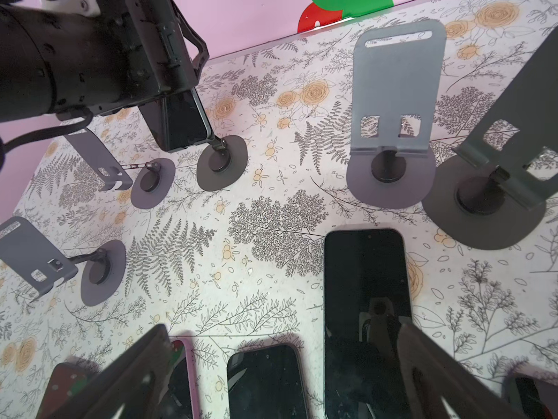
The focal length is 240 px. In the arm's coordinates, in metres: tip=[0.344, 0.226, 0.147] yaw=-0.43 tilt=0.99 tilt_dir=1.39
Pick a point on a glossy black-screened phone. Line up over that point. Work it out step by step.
Glossy black-screened phone: at (265, 390)
Where the gripper would land: (333, 335)
Error right in the picture: about -0.063 m
Error up in the picture: about -0.039 m
Picture right, in the arm's axes = (cos(yaw), sin(yaw)) = (cos(-0.43), sin(-0.43)) = (0.909, -0.417)
Picture up, in the arm's axes = (-sin(yaw), cos(yaw)) = (0.417, 0.909)
Move = error right * picture right + error up * picture up = -0.063 * (0.909, -0.417) + (-0.039) * (0.417, 0.909) = (-0.074, -0.009) m
Target = tip + move = (0.344, 0.226) + (-0.074, -0.009) = (0.270, 0.217) m
Length of the move = sqrt((-0.074)^2 + (-0.009)^2) = 0.075 m
Lined up before moving (within 0.02 m)? 0.075 >= 0.02, so no
